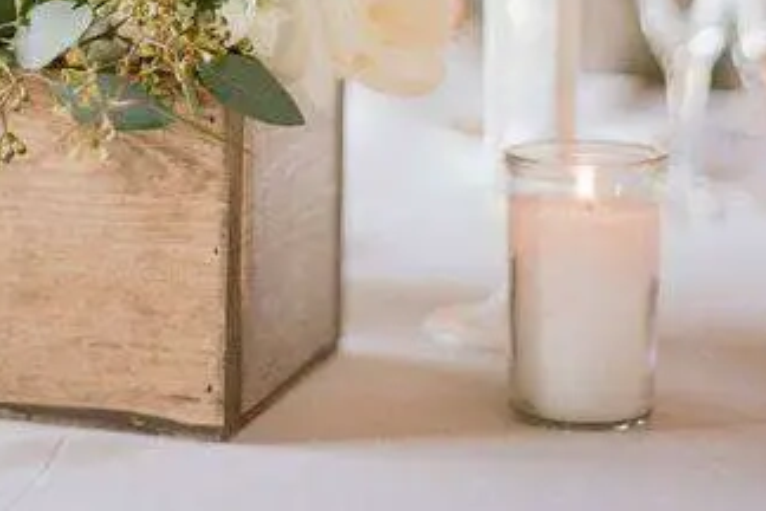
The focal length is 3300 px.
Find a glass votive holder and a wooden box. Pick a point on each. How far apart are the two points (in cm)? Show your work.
Glass votive holder: pixel (582, 282), depth ~ 107.6 cm
Wooden box: pixel (24, 261), depth ~ 107.7 cm
Offset across the image ~ 18.2 cm
Depth offset = 107.7 - 107.6 = 0.1 cm
Distance = sqrt(offset across the image**2 + depth offset**2) = sqrt(18.2**2 + 0.1**2) = 18.2 cm
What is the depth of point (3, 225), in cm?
108.0
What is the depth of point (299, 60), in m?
1.044
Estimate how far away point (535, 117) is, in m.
1.244
